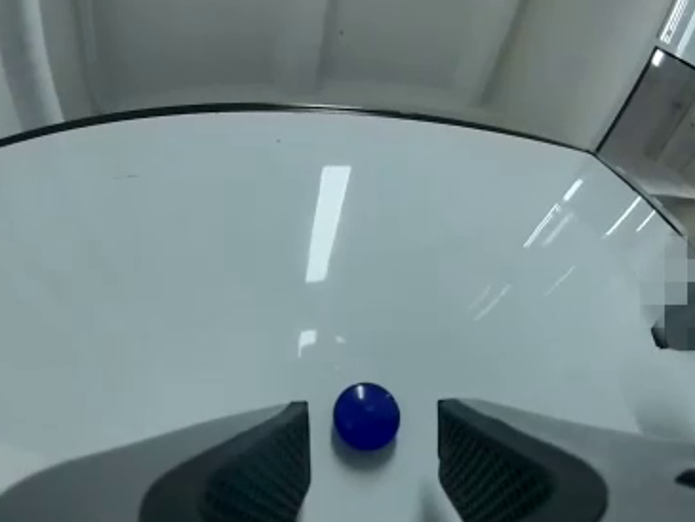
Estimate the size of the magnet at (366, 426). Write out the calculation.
Physical size ~ 2.9 cm
Endpoints: (366, 383), (366, 452)
Size in pixels = 452 - 383 = 69 px
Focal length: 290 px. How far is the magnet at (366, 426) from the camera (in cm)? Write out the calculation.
Distance from the camera = focal length * physical size / size in pixels = 290 * 2.9 / 69 = 12.2 cm
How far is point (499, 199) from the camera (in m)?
0.299
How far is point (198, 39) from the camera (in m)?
1.269
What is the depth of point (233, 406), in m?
0.116
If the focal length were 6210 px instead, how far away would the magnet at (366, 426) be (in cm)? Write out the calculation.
Distance from the camera = focal length * physical size / size in pixels = 6210 * 2.9 / 69 = 261.0 cm
